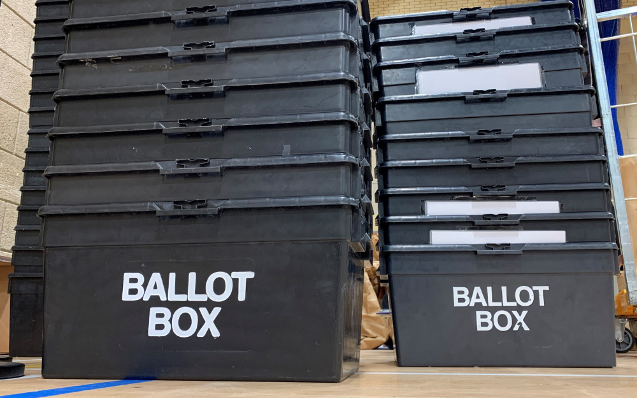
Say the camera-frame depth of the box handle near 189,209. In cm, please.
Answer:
134.8cm.
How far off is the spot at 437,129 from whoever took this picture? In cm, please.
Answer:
191.1cm.
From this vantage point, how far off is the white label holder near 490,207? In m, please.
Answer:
1.830m.
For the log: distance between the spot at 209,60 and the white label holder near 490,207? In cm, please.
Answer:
79.0cm.
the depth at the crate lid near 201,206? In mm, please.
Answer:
1363mm.
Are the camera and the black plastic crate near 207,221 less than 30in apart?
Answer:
No.
